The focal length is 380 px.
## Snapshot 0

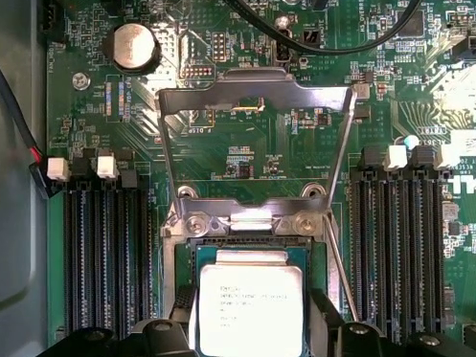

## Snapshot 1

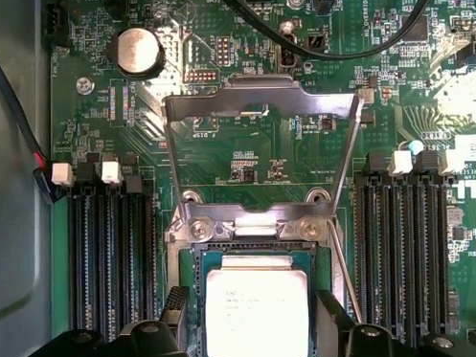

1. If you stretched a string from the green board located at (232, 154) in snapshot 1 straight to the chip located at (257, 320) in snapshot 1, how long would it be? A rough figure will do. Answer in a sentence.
The estimated distance from the chip located at (257, 320) in snapshot 1 to the green board located at (232, 154) in snapshot 1 is 7 centimeters.
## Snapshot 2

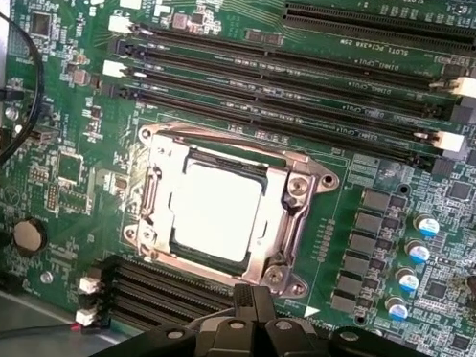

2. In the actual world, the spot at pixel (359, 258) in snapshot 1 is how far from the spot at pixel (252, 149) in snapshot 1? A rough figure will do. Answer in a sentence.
A string stretched from the spot at pixel (359, 258) in snapshot 1 to the spot at pixel (252, 149) in snapshot 1 would measure 7 centimeters.
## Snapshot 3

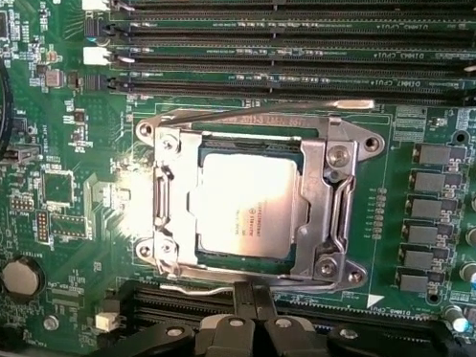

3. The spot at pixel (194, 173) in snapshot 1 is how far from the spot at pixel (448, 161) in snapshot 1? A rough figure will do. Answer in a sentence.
Measured point to point, the spot at pixel (448, 161) in snapshot 1 and the spot at pixel (194, 173) in snapshot 1 are 10 centimeters apart.
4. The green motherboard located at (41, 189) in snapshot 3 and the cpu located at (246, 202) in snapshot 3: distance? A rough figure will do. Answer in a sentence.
Between the green motherboard located at (41, 189) in snapshot 3 and the cpu located at (246, 202) in snapshot 3, the distance is 10 centimeters.
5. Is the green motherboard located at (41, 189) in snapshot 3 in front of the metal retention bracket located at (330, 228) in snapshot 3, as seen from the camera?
nope
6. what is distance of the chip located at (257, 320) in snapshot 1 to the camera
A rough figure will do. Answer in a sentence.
The distance from the camera to the chip located at (257, 320) in snapshot 1 is 16 centimeters.
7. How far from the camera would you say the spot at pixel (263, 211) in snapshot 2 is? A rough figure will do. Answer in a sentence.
The spot at pixel (263, 211) in snapshot 2 is at a depth of 18 centimeters.
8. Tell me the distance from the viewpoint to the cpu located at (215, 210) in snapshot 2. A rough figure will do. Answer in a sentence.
Measured from the camera, the cpu located at (215, 210) in snapshot 2 is 18 centimeters away.
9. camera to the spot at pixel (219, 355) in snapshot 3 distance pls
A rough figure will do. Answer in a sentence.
The spot at pixel (219, 355) in snapshot 3 is at a depth of 9 centimeters.
